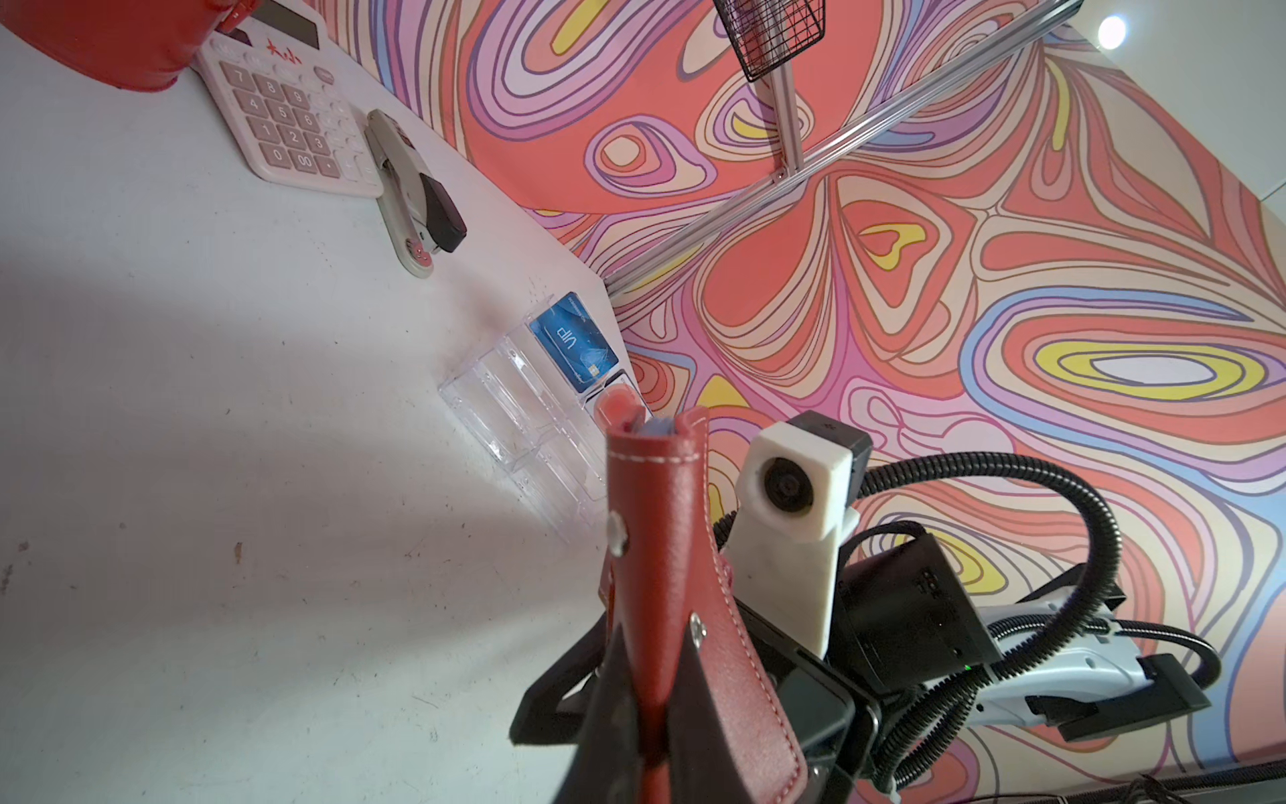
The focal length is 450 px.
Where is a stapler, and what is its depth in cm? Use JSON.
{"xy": [417, 208], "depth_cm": 41.6}
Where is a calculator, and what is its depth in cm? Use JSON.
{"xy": [297, 126], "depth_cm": 34.5}
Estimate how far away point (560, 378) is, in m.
0.46
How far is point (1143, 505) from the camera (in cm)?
61.6
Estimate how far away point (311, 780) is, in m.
0.21
